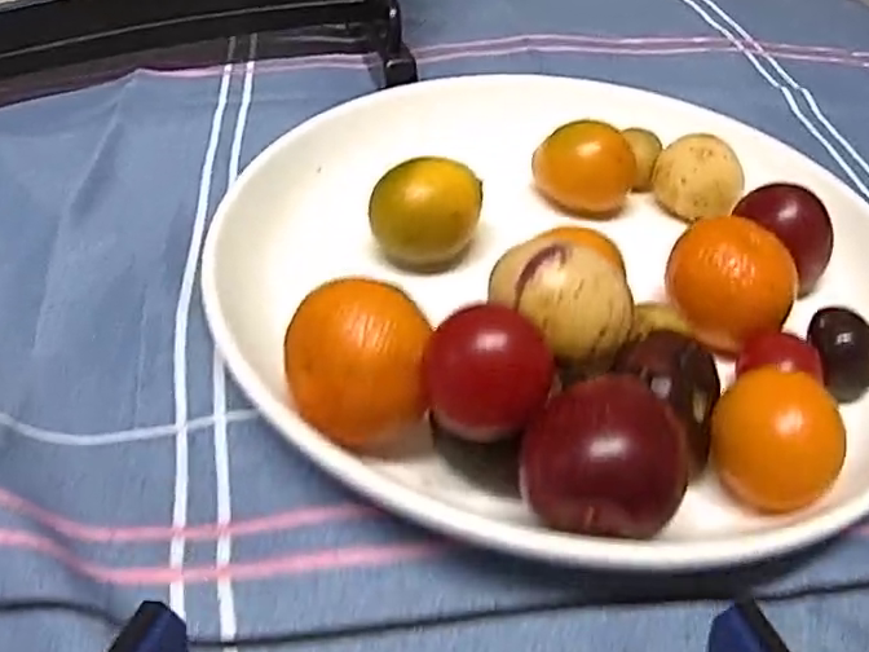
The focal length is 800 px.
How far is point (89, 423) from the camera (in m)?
0.238
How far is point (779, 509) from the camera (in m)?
0.199
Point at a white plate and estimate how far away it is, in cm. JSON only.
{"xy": [265, 198], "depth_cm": 28.0}
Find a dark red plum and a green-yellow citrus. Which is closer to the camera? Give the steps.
Dark red plum: pixel (604, 457), depth ≈ 16.9 cm
Green-yellow citrus: pixel (427, 211), depth ≈ 26.4 cm
Comparison: 16.9 < 26.4
Closer to the camera: dark red plum
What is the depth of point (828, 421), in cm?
19.3
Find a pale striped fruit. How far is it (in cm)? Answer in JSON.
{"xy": [563, 295], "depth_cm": 19.7}
